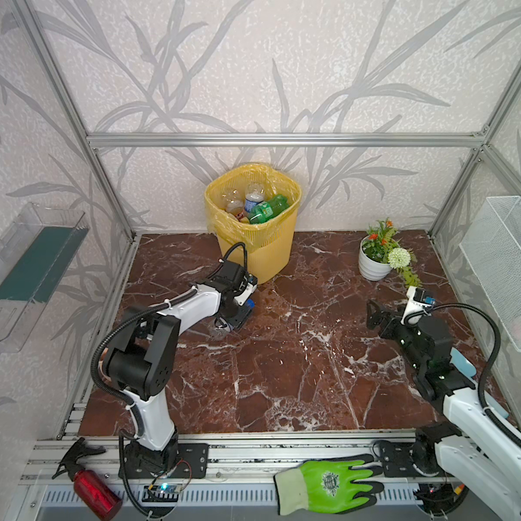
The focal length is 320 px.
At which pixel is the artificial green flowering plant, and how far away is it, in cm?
(382, 245), 99.1 cm
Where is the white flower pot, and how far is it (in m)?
(374, 270), 1.029 m
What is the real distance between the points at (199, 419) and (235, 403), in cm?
9.6
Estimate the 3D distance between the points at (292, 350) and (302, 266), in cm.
31.6
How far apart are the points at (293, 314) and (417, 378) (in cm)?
43.3
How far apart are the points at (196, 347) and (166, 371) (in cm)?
43.4
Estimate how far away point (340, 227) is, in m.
1.267
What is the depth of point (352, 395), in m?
0.850
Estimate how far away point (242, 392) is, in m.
0.855
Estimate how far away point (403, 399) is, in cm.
84.0
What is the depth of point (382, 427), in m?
0.801
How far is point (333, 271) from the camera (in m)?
1.118
